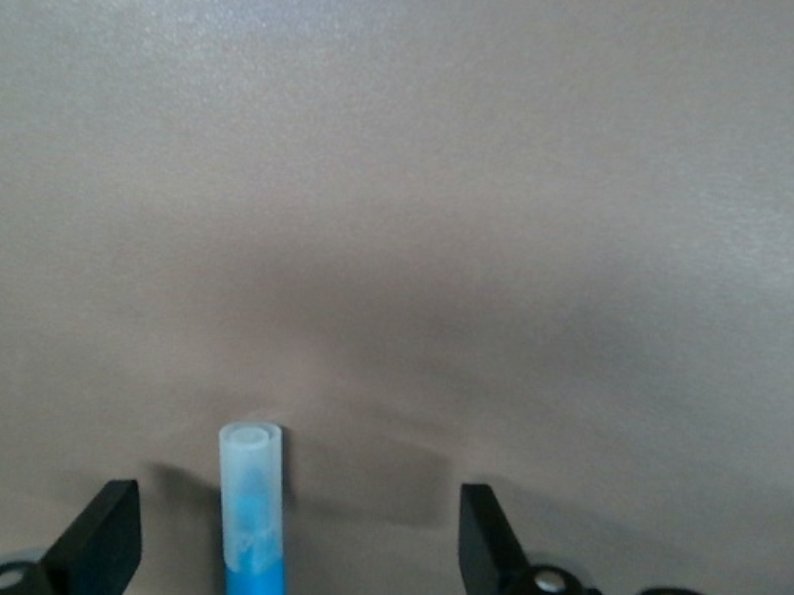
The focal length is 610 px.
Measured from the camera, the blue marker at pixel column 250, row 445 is 15.2 centimetres away.
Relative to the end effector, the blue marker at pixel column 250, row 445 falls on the left.
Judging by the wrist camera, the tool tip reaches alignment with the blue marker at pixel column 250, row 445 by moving up.
